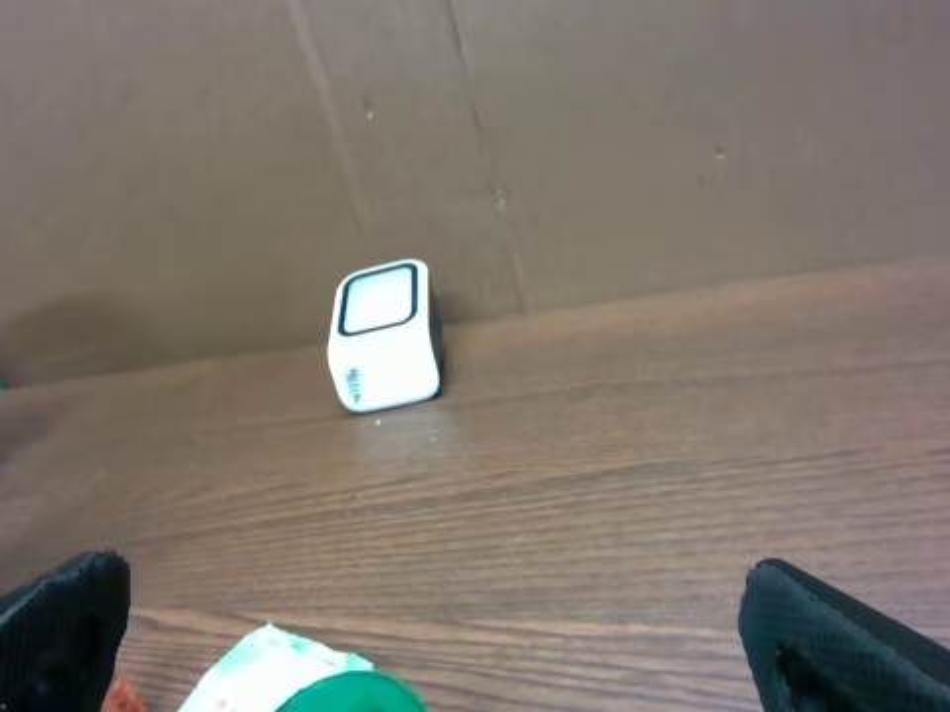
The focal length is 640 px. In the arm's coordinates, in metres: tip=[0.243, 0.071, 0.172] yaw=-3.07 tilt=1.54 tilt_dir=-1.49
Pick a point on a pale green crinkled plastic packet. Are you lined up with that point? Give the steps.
Pale green crinkled plastic packet: pixel (274, 663)
Spot straight below the gripper: below the picture
Offset right in the picture ≈ -0.123 m
Offset up in the picture ≈ 0.129 m
Picture right, in the arm's axes = (cos(yaw), sin(yaw)) = (cos(-3.07), sin(-3.07)) = (-0.997, -0.072)
Picture up, in the arm's axes = (-sin(yaw), cos(yaw)) = (0.072, -0.997)
Move = offset right * picture right + offset up * picture up = -0.123 * (-0.997, -0.072) + 0.129 * (0.072, -0.997) = (0.132, -0.120) m
Target = tip + move = (0.243, 0.071) + (0.132, -0.120) = (0.375, -0.049) m
Distance to move = sqrt(0.132^2 + (-0.120)^2) = 0.178 m
Lined up (within 0.02 m)? 0.178 >= 0.02, so no
